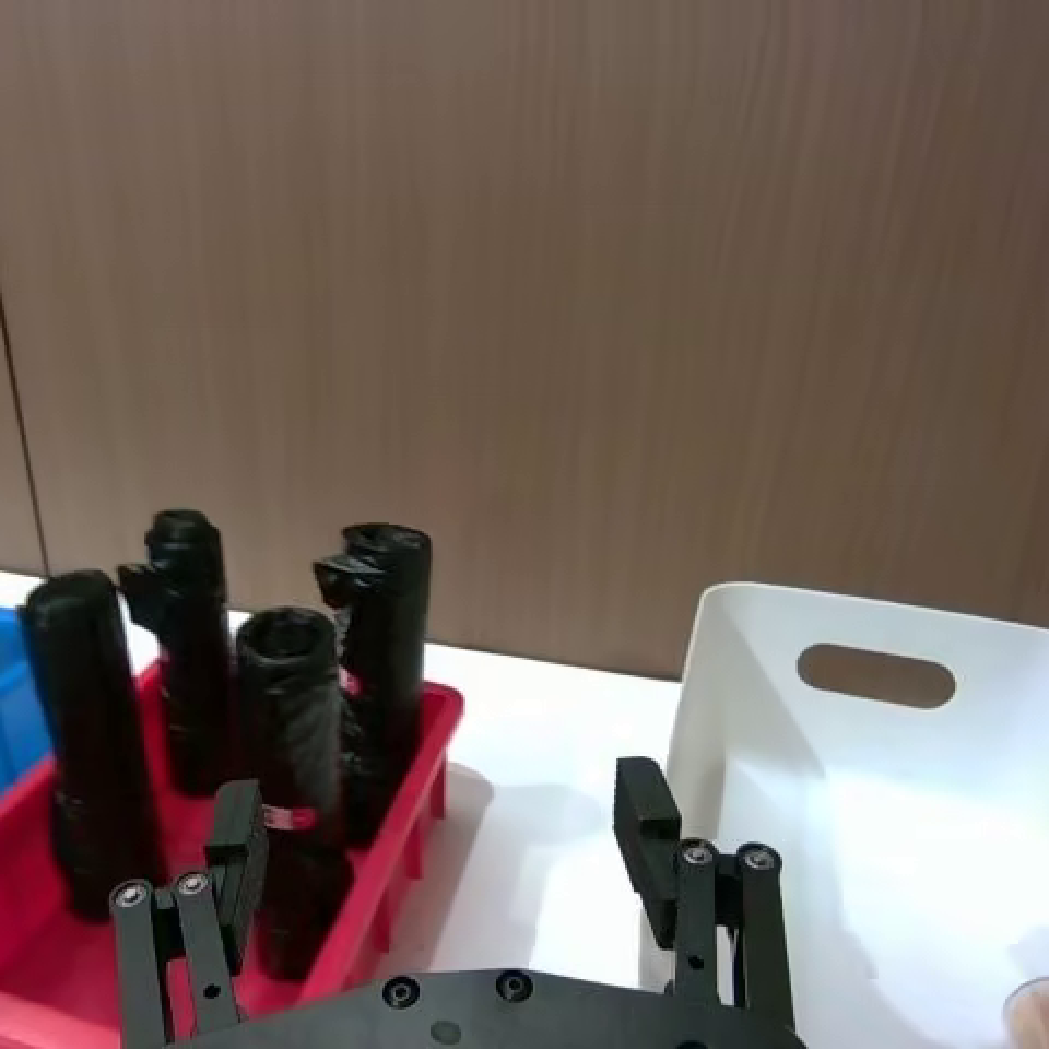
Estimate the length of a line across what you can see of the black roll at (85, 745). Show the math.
Actual size ≈ 3.6 cm
Opposite edges: (54, 751), (140, 737)
Size in the image = √((140 − 54)² + (751 − 737)²) = 87 px
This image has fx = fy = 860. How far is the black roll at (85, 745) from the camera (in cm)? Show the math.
Depth = focal length × actual size / size in the image = 860 × 3.6 / 87 = 35.6 cm
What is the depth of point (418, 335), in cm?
57.4
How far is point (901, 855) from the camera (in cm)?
44.9
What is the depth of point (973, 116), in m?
0.44
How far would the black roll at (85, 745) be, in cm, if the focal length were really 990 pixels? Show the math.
Depth = focal length × actual size / size in the image = 990 × 3.6 / 87 = 41.0 cm
